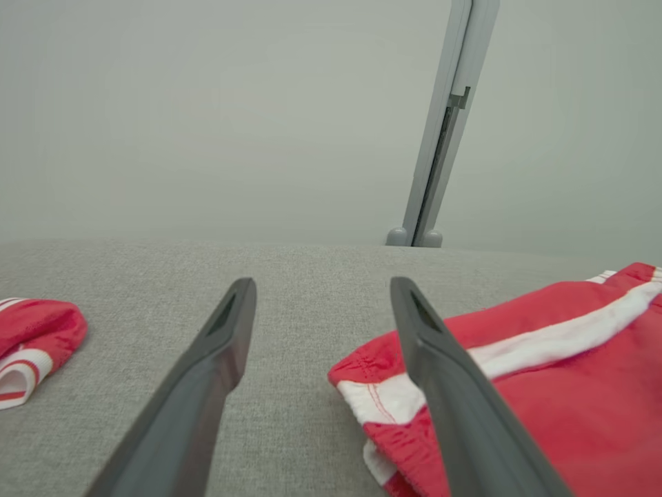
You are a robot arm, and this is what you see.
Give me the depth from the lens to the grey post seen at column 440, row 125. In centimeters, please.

60.5

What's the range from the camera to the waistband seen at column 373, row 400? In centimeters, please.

14.8

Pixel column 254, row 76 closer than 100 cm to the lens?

yes

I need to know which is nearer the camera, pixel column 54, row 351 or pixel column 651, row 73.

pixel column 54, row 351

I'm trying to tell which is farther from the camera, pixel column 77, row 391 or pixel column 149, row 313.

pixel column 149, row 313

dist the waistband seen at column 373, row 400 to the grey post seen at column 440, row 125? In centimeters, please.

56.7

